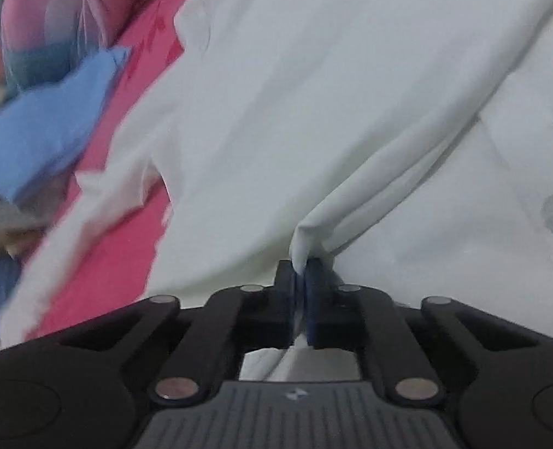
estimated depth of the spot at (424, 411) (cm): 5.6
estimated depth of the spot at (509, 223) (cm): 11.2
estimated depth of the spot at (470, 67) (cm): 12.2
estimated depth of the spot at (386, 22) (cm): 16.5
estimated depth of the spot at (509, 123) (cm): 11.8
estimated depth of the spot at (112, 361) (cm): 6.7
